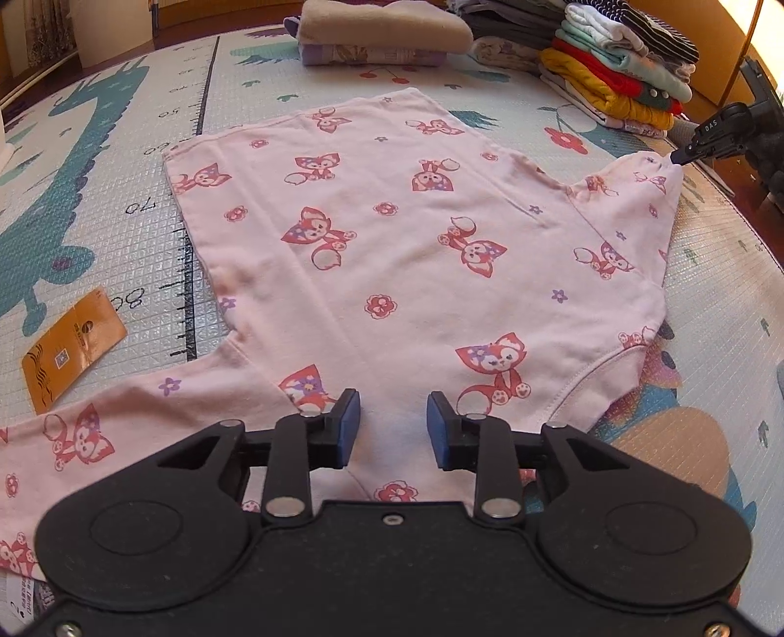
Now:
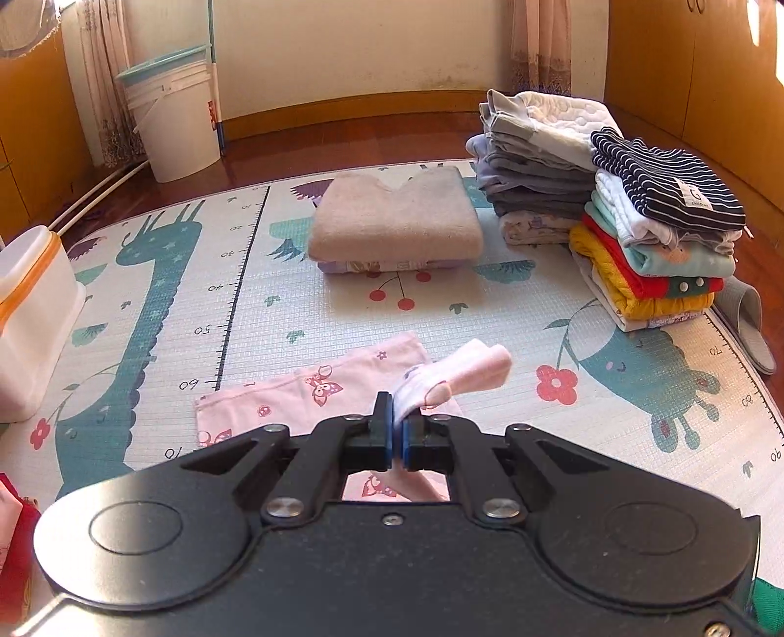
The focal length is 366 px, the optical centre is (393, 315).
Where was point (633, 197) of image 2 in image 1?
[608, 13]
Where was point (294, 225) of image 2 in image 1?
[258, 48]
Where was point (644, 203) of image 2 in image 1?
[620, 14]
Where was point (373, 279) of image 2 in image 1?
[359, 68]
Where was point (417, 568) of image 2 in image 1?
on the gripper
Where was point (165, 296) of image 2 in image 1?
[115, 109]
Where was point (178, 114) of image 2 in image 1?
out of view
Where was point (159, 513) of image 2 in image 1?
on the gripper
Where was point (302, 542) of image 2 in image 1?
on the gripper
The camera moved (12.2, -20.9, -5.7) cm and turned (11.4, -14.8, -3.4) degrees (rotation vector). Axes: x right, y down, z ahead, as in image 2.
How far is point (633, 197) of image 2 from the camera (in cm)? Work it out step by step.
Same point in image 1: (608, 13)
Lens distortion: too large to triangulate
Depth ~ 35.6 cm
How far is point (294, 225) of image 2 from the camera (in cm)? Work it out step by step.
Same point in image 1: (258, 48)
Lens distortion: too large to triangulate
Depth ~ 70.2 cm
